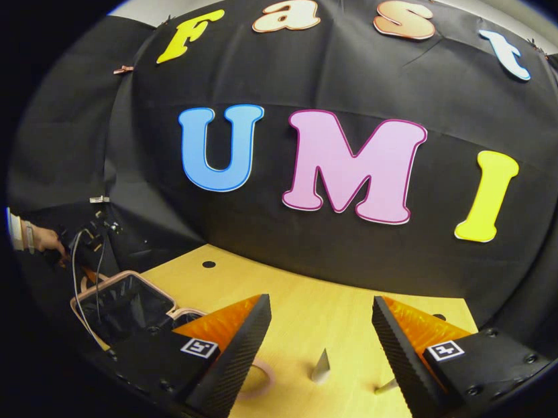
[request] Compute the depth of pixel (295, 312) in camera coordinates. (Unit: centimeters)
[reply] 58 centimeters
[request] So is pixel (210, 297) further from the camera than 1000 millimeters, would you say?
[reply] no
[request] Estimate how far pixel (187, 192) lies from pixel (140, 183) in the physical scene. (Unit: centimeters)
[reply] 30 centimeters
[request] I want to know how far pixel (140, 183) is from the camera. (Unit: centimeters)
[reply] 85 centimeters
